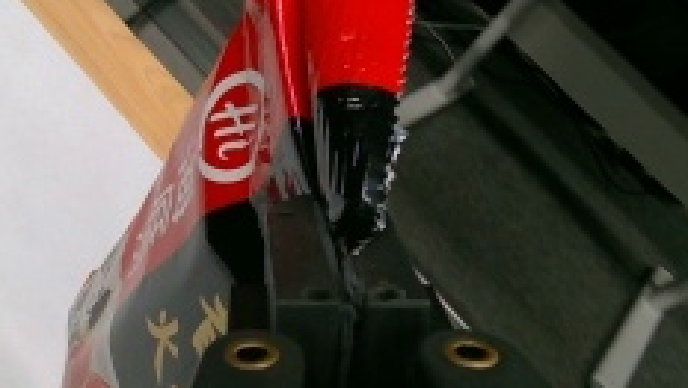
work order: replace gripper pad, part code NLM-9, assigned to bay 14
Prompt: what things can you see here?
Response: a shiny packet, gripper jaws, a white surface with a wooden edge, metal legs, dark floor

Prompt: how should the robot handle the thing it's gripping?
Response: hold it gently by the sealed edge so the wrapper doesn't tear or crush what's inside.

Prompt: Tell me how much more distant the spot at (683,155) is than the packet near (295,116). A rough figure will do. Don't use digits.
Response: Five feet

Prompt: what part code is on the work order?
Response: the part code is NLM-9.

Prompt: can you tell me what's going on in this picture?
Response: a dark gripper is pinching a shiny red and black packet by its edge, with a white surface on the left and a dark floor and metal frame parts behind it.

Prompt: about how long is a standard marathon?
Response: about 42.2 km

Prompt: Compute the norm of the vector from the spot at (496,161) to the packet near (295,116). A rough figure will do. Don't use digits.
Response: Six feet

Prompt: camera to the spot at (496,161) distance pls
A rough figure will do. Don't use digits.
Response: Six feet

